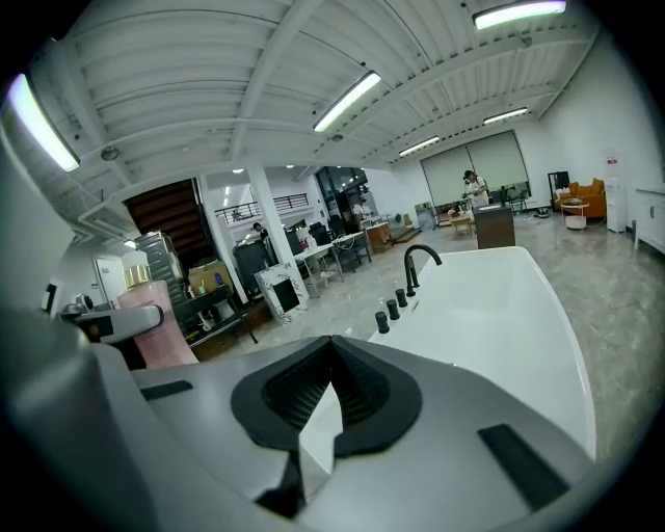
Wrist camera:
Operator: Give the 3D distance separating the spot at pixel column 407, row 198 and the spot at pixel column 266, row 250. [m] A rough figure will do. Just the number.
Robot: 4.6
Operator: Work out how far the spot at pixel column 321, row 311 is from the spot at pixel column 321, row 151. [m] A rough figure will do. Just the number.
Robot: 3.4
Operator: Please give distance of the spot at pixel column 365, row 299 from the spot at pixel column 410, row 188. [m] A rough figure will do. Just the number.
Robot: 4.4
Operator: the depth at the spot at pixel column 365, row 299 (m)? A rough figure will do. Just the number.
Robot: 2.1
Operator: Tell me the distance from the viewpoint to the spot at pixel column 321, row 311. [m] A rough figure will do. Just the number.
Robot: 2.2
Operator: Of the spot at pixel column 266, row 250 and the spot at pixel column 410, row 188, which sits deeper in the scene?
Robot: spot at pixel column 410, row 188
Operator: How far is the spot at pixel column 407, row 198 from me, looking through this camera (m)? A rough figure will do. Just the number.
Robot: 4.8
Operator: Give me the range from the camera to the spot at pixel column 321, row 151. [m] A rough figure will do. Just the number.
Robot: 3.1
